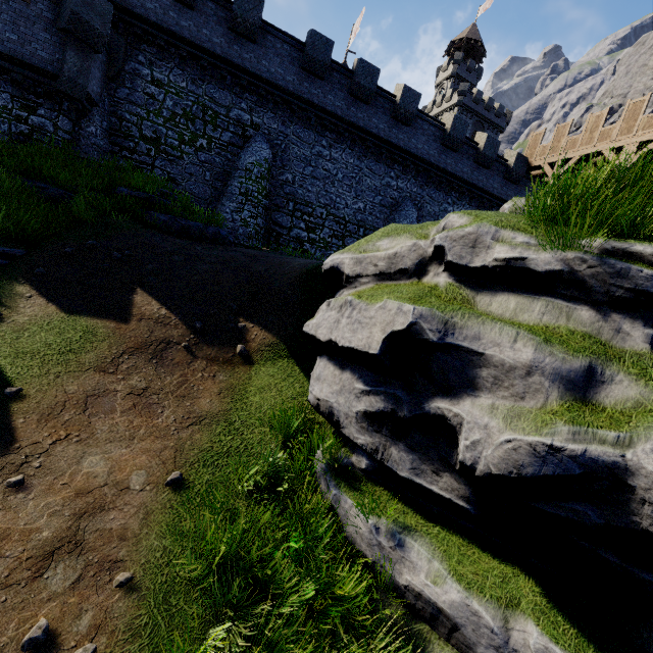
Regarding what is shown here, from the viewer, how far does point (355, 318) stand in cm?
512

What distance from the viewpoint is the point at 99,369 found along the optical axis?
6.77m

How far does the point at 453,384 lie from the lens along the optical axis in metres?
4.37

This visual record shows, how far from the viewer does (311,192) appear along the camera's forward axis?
2019cm

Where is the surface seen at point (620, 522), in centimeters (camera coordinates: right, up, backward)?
(308, -205, -342)

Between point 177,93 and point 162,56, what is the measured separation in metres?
1.55

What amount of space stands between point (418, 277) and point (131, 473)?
19.0ft

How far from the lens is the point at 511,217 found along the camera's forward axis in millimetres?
5238

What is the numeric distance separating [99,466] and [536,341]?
6580mm

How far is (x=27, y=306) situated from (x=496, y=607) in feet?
33.5

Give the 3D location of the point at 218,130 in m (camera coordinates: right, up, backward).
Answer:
(-5.85, 10.68, -17.75)

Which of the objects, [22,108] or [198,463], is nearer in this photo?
[198,463]

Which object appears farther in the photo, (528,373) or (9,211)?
(9,211)

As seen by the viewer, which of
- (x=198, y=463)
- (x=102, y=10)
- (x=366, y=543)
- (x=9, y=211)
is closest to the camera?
(x=366, y=543)

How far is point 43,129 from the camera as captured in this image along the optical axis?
13312 mm

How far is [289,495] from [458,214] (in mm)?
5830

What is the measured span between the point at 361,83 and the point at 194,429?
20611mm

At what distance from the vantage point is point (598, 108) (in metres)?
74.1

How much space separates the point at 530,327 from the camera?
4.32 m

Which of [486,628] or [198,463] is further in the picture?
[198,463]

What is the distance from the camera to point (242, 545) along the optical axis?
4.83m

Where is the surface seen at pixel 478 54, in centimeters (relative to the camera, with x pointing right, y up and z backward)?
(2873, 5156, -6191)

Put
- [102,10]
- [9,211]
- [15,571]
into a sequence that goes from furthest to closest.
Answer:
1. [102,10]
2. [9,211]
3. [15,571]
